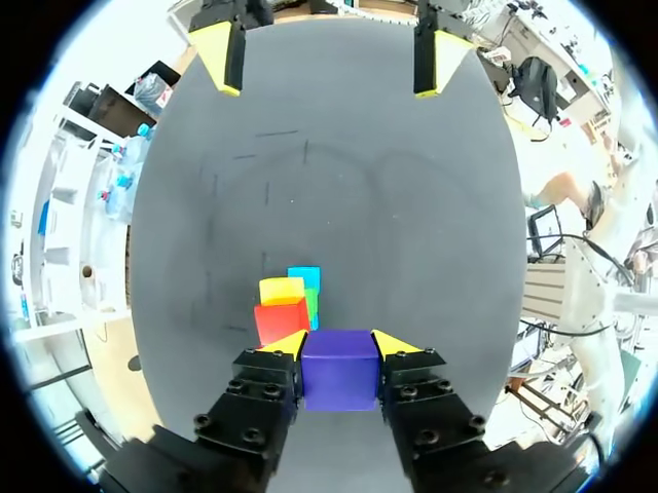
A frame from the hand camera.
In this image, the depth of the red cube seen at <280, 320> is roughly thirteen centimetres.
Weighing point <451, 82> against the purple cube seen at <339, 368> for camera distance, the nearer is the purple cube seen at <339, 368>.
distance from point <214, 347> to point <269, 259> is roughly sixteen centimetres
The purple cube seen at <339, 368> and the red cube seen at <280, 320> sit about seven centimetres from each other.
